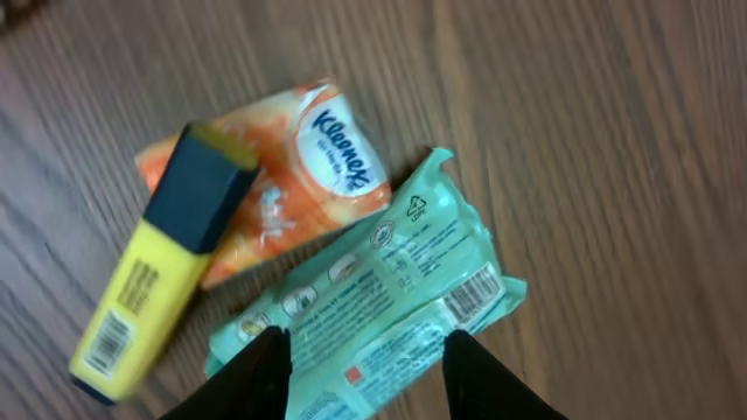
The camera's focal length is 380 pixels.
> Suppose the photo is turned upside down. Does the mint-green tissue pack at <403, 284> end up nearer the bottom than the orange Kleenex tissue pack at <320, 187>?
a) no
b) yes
a) no
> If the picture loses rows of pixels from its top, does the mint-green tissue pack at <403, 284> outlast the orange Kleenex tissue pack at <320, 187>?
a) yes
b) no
a) yes
